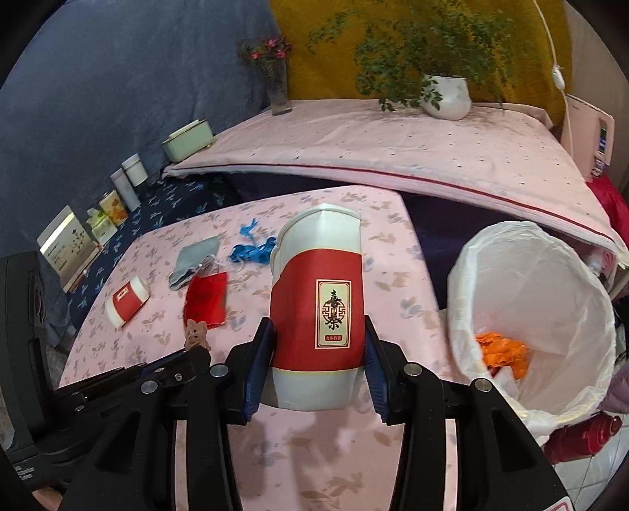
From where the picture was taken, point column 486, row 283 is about 0.292 metres away.
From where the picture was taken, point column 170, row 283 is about 0.337 metres away.
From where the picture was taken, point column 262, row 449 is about 0.164 metres away.
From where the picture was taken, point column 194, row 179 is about 0.786 metres away.
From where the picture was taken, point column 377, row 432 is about 0.158 metres away.
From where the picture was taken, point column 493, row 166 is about 0.326 metres away.
